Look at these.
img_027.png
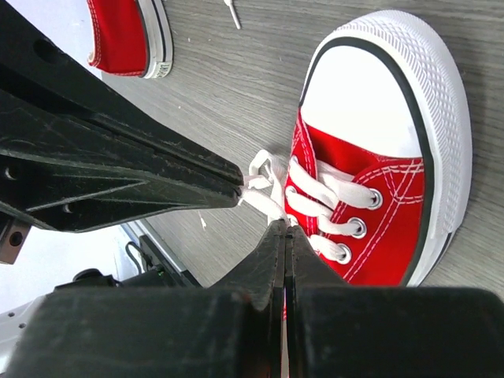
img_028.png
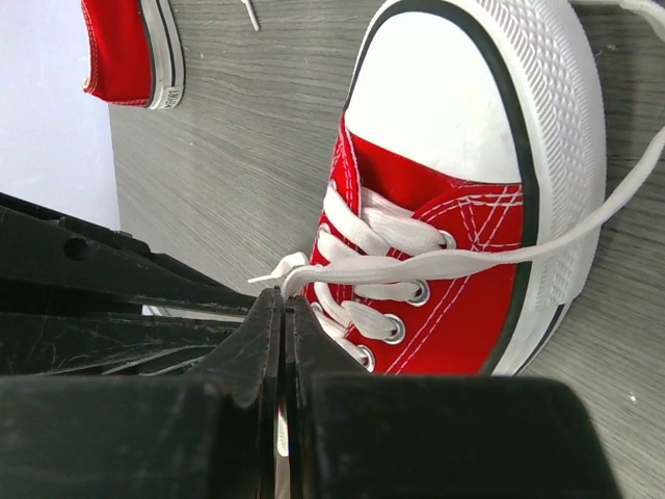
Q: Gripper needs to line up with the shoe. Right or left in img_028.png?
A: left
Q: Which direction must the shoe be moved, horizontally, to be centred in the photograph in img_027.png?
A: right
